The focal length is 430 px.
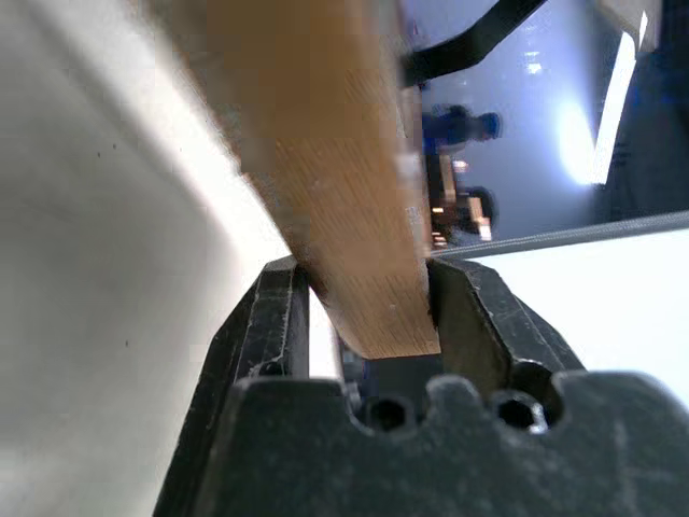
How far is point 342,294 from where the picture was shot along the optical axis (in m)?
0.095

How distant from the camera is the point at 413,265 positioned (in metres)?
0.083

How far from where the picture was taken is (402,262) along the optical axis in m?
0.082

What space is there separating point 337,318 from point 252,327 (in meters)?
0.036

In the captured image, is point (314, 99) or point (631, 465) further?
point (314, 99)

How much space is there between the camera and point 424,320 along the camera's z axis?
0.101 metres

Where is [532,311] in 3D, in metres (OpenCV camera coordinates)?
(0.034, 0.009, 0.074)

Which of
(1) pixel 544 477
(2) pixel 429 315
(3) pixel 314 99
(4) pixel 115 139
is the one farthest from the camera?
(4) pixel 115 139

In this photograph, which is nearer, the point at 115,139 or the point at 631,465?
the point at 631,465

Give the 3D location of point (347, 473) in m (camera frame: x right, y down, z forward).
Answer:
(0.001, 0.024, 0.048)

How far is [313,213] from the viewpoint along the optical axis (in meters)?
0.077

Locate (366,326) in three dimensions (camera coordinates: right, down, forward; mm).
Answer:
(7, 17, 105)

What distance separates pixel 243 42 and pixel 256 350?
50 mm

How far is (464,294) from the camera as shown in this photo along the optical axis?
0.267ft

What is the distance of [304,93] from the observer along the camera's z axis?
2.66 inches

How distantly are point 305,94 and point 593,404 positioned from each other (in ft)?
0.201

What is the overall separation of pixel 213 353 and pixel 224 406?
0.011 meters

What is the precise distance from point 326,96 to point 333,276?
37 mm

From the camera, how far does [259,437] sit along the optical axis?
2.12 inches

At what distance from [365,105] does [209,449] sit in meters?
0.059

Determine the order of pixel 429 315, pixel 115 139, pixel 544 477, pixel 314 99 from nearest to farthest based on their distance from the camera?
pixel 544 477 < pixel 314 99 < pixel 429 315 < pixel 115 139

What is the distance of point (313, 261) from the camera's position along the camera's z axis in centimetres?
8.7
